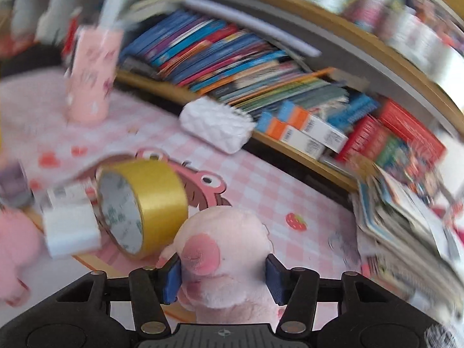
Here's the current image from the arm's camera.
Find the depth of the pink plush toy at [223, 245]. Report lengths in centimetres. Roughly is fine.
Around 12 cm.
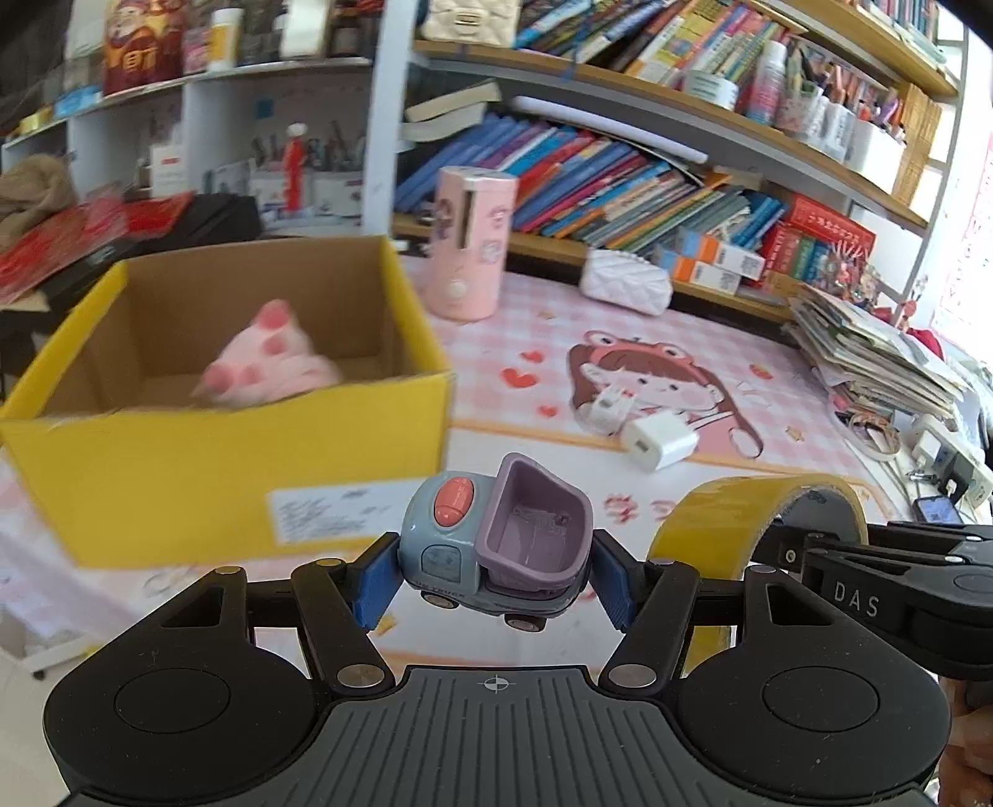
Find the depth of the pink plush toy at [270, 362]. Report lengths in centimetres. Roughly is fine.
Around 28 cm.
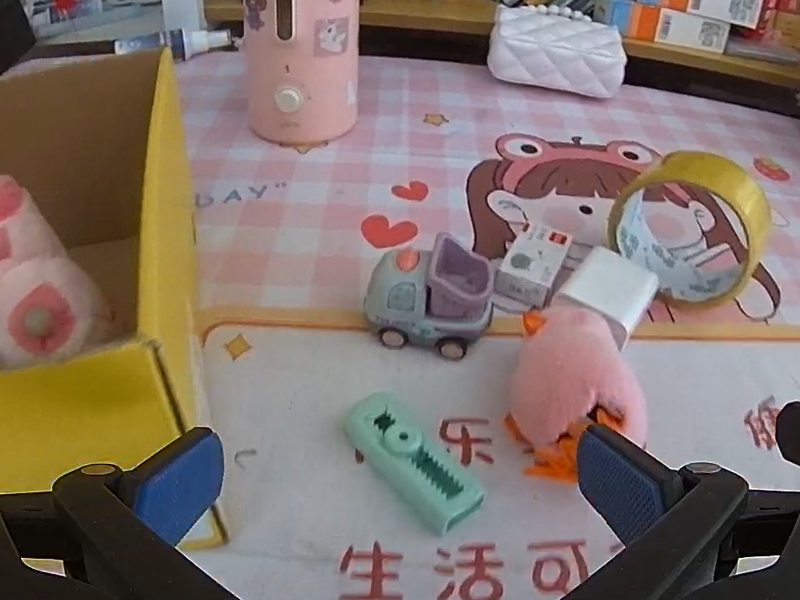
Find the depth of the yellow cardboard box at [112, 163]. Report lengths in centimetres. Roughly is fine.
Around 33 cm.
